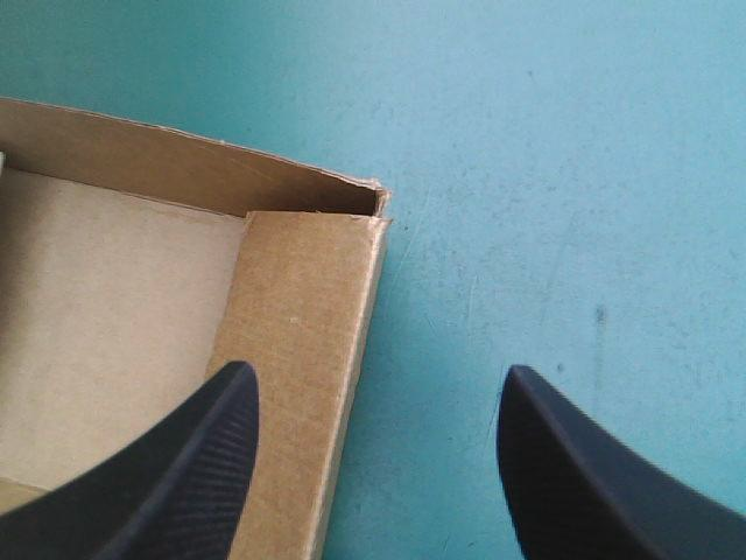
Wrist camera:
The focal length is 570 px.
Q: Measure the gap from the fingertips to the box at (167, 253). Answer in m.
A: 0.252m
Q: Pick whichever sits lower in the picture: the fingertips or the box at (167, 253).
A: the fingertips
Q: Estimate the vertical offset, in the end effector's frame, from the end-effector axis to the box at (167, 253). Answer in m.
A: 0.048m down
